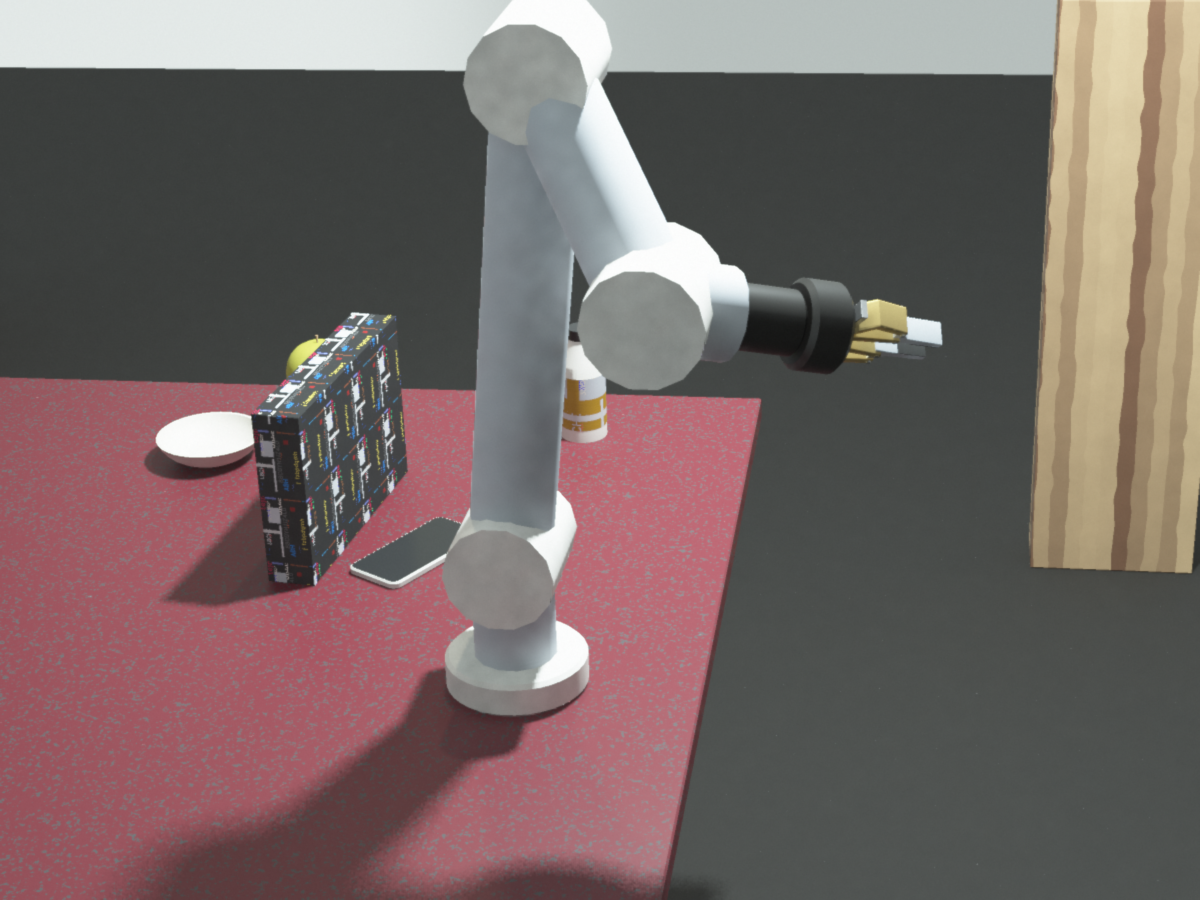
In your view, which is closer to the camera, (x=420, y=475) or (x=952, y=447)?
(x=420, y=475)

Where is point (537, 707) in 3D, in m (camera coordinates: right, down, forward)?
(-0.059, 0.244, 2.162)

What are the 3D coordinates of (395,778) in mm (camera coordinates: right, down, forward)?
(-187, 300, 2078)

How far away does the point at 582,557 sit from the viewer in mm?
2453

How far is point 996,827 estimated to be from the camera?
3.389m

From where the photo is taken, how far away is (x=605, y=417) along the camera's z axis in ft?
8.932

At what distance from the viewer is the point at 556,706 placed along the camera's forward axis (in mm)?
2171

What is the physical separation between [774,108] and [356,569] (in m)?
4.497

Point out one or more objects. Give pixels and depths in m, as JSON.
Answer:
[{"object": "box", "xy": [329, 447], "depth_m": 2.420}, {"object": "bowl", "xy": [207, 439], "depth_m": 2.747}]

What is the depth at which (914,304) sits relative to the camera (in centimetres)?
527.9

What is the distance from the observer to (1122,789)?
11.376ft

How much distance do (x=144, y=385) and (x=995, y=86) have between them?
4.417 m

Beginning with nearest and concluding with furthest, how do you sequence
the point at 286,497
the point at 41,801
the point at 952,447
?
the point at 41,801 < the point at 286,497 < the point at 952,447

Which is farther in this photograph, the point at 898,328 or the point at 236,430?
the point at 236,430

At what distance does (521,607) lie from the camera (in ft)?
6.962

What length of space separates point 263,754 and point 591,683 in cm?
32.5

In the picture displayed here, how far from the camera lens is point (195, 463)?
2658 mm

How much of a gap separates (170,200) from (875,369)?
2.181 meters
